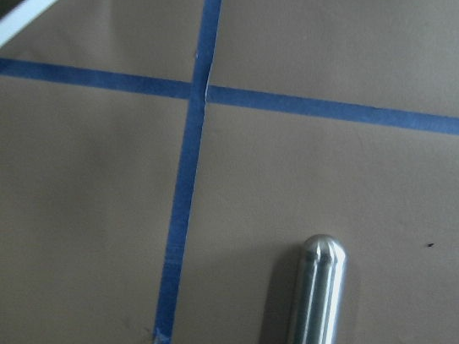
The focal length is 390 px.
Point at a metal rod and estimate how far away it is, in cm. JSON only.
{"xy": [322, 263], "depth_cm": 19.2}
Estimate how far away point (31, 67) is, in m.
0.213
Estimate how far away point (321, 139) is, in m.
0.216
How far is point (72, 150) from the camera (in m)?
0.210
